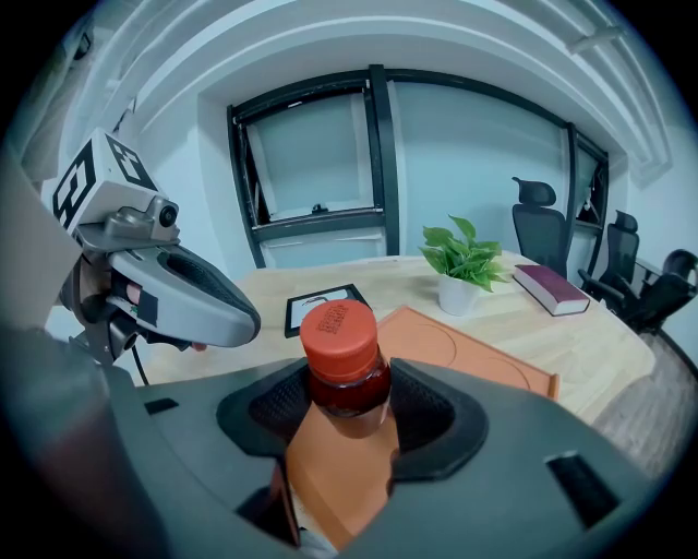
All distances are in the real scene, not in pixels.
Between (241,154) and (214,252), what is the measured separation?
65.7 centimetres

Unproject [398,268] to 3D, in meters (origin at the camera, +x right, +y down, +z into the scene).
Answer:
(0.178, -0.042, 0.611)

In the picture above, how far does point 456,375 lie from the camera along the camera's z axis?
6.3 centimetres

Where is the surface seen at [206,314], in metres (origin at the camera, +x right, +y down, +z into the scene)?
(-0.084, 0.021, 0.076)

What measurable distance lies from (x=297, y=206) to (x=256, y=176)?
36.5 cm

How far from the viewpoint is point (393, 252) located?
97.7cm

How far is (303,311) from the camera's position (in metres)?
0.406

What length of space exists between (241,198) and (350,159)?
74.5 cm

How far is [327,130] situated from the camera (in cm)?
83.8

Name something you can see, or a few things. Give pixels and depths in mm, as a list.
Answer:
- bottle [340,361]: 56 mm

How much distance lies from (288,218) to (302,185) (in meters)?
0.260

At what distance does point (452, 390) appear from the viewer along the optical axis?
5.1 centimetres

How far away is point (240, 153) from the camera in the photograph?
30.67 inches

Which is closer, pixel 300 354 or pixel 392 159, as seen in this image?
pixel 300 354

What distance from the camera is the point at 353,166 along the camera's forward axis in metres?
0.962

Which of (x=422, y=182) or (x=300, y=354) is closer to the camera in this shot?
(x=300, y=354)

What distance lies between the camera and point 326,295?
1.541ft
